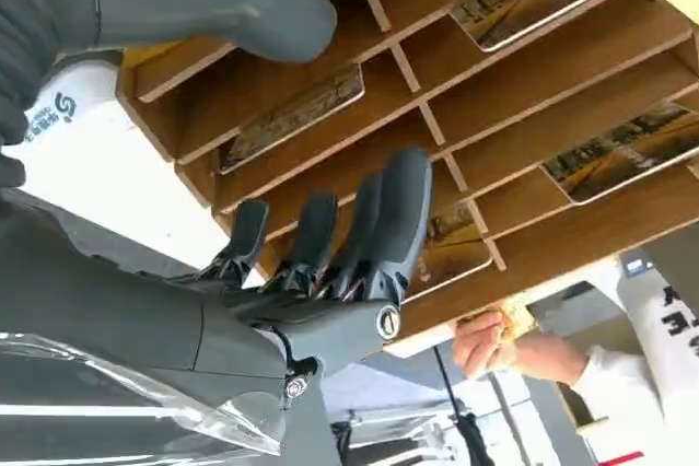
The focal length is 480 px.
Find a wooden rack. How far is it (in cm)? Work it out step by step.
Location: (501, 107)
Edge pixels: (211, 206), (679, 13)
Span in pixels = √((679 - 211)² + (206 - 13)²) = 506 px
Actual span ≈ 20.3 cm
Depth = focal length · actual span / span in pixels = 480 · 20.3 / 506 = 19.3 cm
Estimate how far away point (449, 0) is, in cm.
16.9
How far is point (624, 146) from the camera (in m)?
0.183
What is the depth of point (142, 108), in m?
0.191
